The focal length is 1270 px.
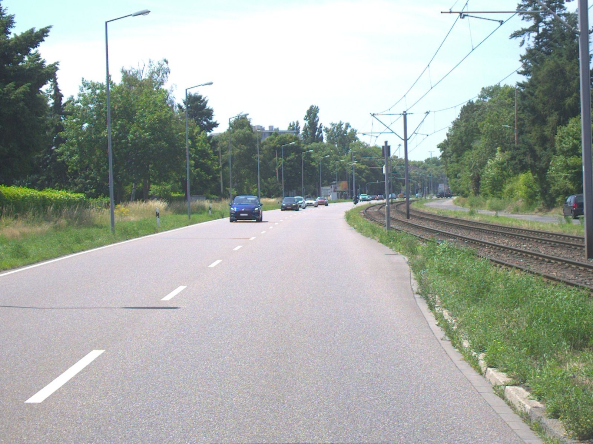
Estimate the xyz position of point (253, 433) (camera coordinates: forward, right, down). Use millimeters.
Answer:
(8371, -284, 1383)

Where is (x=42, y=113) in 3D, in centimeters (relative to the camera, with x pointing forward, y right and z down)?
(5937, -1187, -506)

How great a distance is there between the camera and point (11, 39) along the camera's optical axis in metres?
61.9

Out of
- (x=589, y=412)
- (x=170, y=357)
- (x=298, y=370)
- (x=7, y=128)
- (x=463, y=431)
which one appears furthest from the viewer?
(x=7, y=128)

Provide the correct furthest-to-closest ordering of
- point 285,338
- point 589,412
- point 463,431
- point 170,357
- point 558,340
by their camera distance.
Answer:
point 285,338 > point 170,357 > point 558,340 > point 463,431 > point 589,412

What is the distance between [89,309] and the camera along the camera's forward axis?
17362 millimetres

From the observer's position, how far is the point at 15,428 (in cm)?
859

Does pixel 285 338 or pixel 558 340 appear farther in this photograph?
pixel 285 338

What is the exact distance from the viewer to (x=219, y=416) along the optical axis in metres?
8.98

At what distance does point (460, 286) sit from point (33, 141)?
43.4 metres

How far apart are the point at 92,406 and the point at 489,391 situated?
3158 mm

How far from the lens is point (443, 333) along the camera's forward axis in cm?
1420

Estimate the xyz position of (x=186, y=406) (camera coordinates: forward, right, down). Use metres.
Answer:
(9.48, -0.82, 1.37)

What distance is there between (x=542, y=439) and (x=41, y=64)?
189 ft

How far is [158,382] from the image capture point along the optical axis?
10.6 m

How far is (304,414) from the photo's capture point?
9.09 meters

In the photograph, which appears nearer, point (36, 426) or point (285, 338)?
point (36, 426)

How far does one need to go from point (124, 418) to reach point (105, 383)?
166 cm

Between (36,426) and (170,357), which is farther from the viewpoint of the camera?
(170,357)

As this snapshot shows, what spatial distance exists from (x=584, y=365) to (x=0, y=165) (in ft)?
168

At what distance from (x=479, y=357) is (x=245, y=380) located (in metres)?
2.33

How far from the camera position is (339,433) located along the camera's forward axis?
8371 mm

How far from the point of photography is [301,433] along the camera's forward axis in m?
8.38
